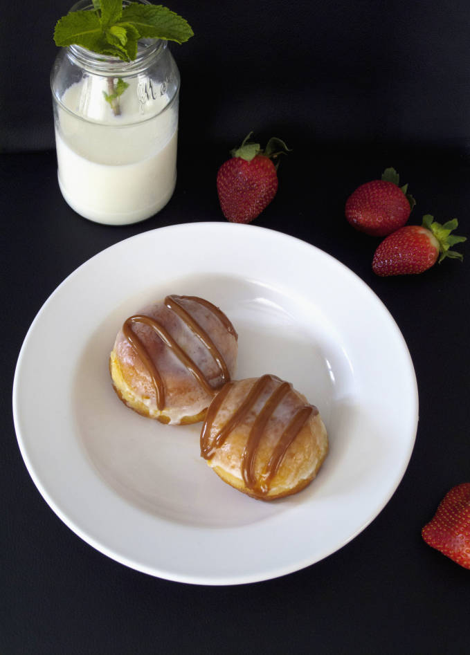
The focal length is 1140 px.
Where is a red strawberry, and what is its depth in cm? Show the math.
Pixel: (248, 180)
Opposite edges: (230, 220), (270, 139)
Apparent span = sqrt((270 - 230)^2 + (220 - 139)^2) = 90 px
True span ≈ 5.7 cm
Distance from the camera = focal length * true span / apparent span = 1140 * 5.7 / 90 = 72.2 cm
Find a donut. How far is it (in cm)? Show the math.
Pixel: (173, 358)
Opposite edges: (129, 407), (219, 308)
Apparent span = sqrt((219 - 129)^2 + (407 - 308)^2) = 134 px
True span ≈ 7.4 cm
Distance from the camera = focal length * true span / apparent span = 1140 * 7.4 / 134 = 63.0 cm
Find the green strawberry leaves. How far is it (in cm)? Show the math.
Pixel: (257, 149)
Opposite edges: (230, 151), (289, 148)
Apparent span = sqrt((289 - 230)^2 + (151 - 148)^2) = 59 px
True span ≈ 3.8 cm
Distance from the camera = focal length * true span / apparent span = 1140 * 3.8 / 59 = 73.4 cm
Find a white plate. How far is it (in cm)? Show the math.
Pixel: (165, 463)
Opposite edges: (16, 430), (414, 380)
Apparent span = sqrt((414 - 16)^2 + (430 - 380)^2) = 401 px
True span ≈ 22.4 cm
Distance from the camera = focal length * true span / apparent span = 1140 * 22.4 / 401 = 63.7 cm
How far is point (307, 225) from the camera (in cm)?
75.2
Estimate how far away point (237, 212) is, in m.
0.729
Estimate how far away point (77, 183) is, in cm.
70.2
